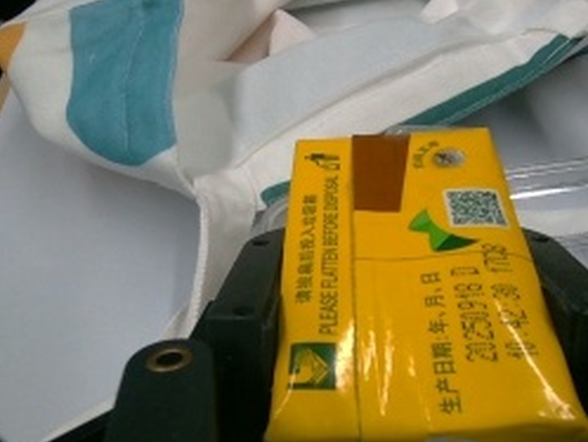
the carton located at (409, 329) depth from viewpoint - 2.8 inches
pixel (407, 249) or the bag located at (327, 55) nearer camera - pixel (407, 249)
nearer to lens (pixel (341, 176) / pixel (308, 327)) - pixel (308, 327)
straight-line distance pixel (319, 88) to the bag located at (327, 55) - 0.8 inches
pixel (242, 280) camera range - 3.2 inches
